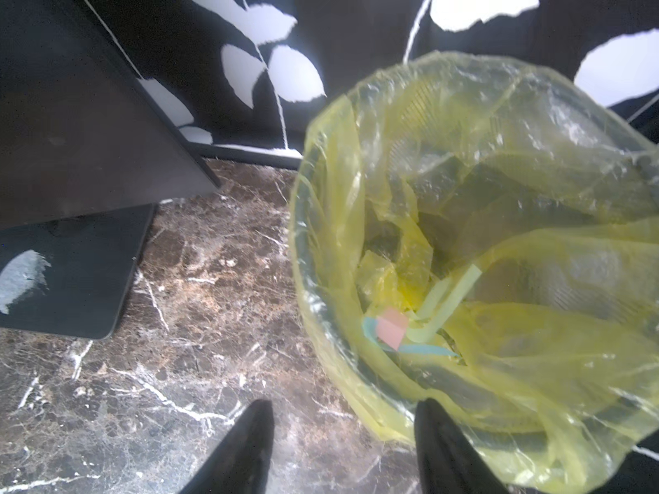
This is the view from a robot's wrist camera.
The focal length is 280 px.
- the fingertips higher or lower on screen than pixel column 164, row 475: higher
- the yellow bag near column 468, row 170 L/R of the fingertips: right
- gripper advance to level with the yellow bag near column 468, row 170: 215 millimeters
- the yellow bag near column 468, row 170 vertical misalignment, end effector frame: up: 33 millimeters
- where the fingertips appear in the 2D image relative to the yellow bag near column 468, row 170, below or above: below
